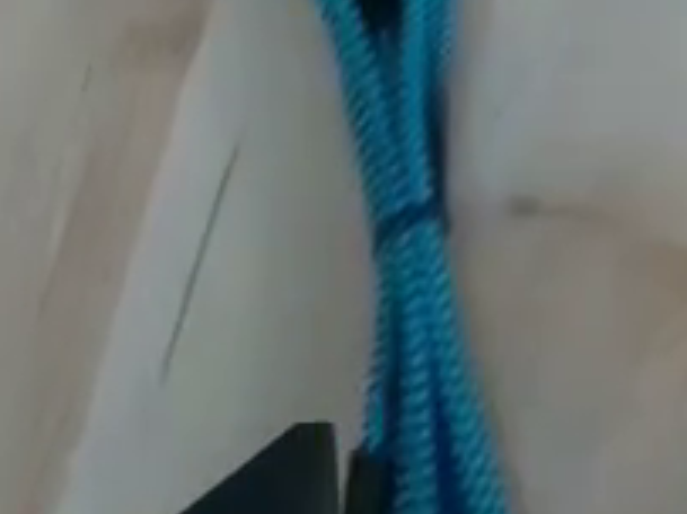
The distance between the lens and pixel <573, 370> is 15.0 centimetres.
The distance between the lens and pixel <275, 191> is 16.9 centimetres.
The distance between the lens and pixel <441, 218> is 15.9 centimetres.
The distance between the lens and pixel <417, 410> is 13.9 centimetres.
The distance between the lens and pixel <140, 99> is 18.0 centimetres.
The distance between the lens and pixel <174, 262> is 17.1 centimetres.
